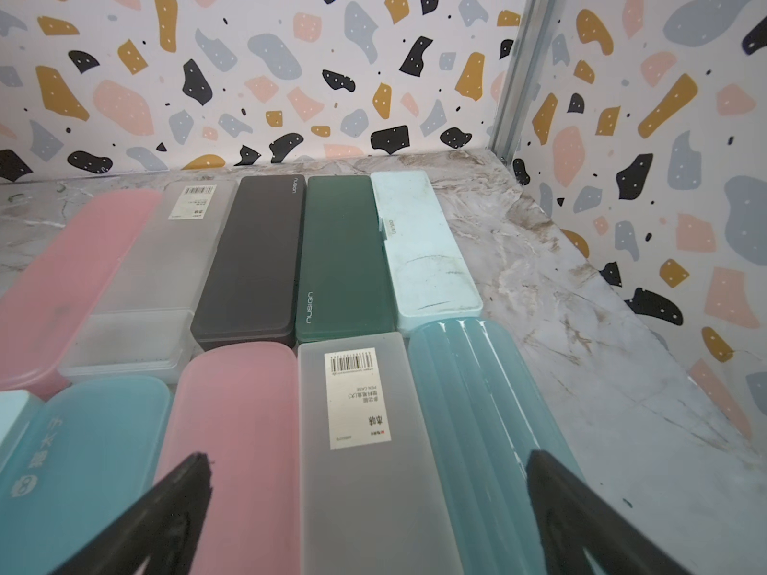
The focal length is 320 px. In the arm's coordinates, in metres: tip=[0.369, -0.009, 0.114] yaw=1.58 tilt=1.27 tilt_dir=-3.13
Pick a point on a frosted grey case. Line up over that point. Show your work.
Frosted grey case: pixel (364, 448)
Where the gripper would land: (368, 535)
Error right in the picture ~ -0.003 m
Error up in the picture ~ 0.036 m
Picture right, in the arm's axes = (cos(yaw), sin(yaw)) = (cos(1.58), sin(1.58)) = (-0.009, 1.000)
Picture up, in the arm's axes = (-sin(yaw), cos(yaw)) = (-1.000, -0.009)
Move = error right * picture right + error up * picture up = -0.003 * (-0.009, 1.000) + 0.036 * (-1.000, -0.009) = (-0.036, -0.003) m
Goal = tip + move = (0.369, -0.009) + (-0.036, -0.003) = (0.333, -0.012) m
Length of the move = sqrt((-0.036)**2 + (-0.003)**2) = 0.036 m
Lined up before the move (within 0.02 m)? 0.036 >= 0.02, so no
